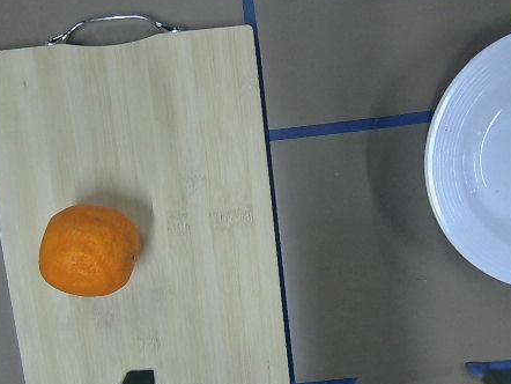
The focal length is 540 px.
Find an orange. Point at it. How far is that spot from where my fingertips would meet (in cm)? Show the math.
Where the fingertips would meet: at (314, 383), depth ≈ 16.0 cm
Orange: at (90, 245), depth ≈ 40.7 cm
Forward = object depth - fingertip depth = 40.7 - 16.0 = 24.7 cm
Right of the fingertips ≈ -15.0 cm
Down from the fingertips ≈ -1.6 cm
Straight-line distance = sqrt(forward^2 + right^2 + down^2) = sqrt(24.7^2 + (-15.0)^2 + (-1.6)^2) = 28.9 cm
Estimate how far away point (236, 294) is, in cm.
48.4
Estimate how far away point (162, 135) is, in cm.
46.6
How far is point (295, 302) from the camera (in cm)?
49.2
